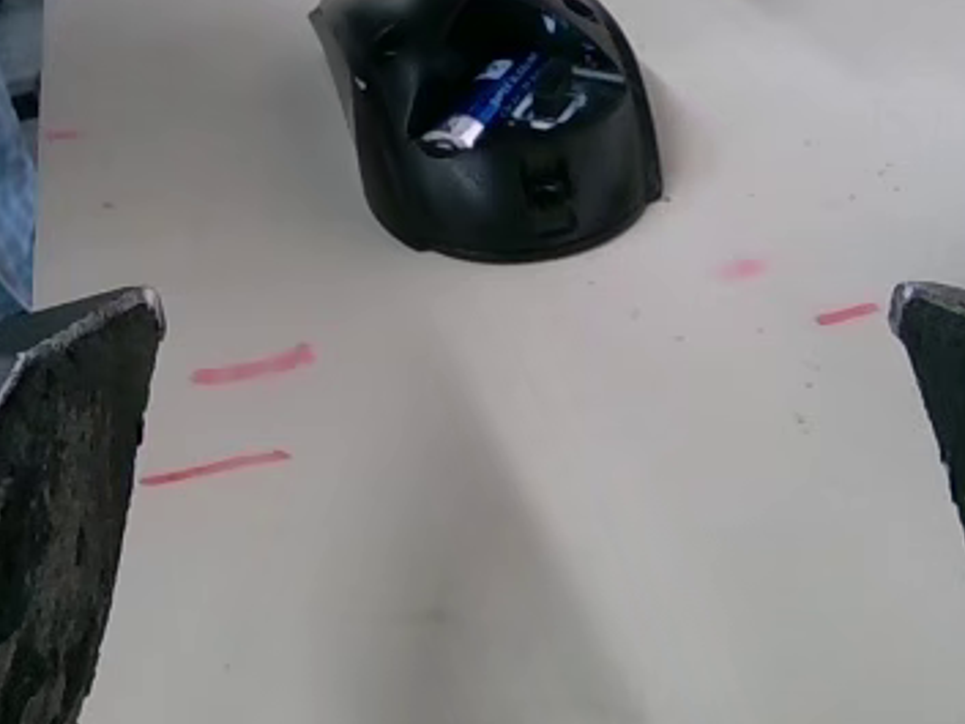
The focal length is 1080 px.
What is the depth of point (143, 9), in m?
0.301
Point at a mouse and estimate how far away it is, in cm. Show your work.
Pixel: (490, 83)
Endpoints: (354, 135), (632, 52)
Apparent span = sqrt((632 - 354)^2 + (135 - 52)^2) = 290 px
Physical span: about 5.9 cm
Distance from the camera = focal length * physical span / apparent span = 1080 * 5.9 / 290 = 22.0 cm
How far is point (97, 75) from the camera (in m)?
0.273
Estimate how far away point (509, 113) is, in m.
0.205
